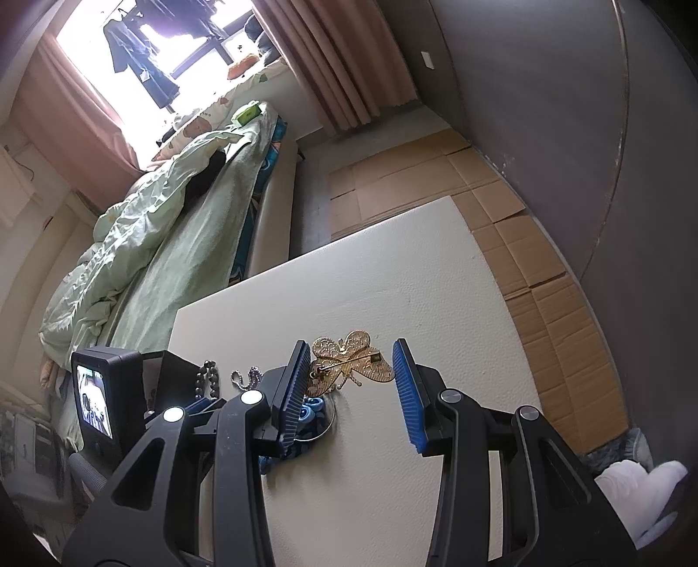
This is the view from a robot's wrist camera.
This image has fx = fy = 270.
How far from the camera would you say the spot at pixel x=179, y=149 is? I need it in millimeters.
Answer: 1446 millimeters
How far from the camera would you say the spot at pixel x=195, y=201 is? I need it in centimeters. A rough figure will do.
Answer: 69 centimeters
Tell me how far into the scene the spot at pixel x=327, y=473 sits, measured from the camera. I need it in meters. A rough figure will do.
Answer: 0.17 meters
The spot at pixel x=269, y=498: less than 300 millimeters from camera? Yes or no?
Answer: yes
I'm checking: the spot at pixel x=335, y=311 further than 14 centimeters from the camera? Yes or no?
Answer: yes
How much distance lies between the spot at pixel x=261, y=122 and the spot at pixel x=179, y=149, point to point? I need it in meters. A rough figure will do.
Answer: 0.90 meters
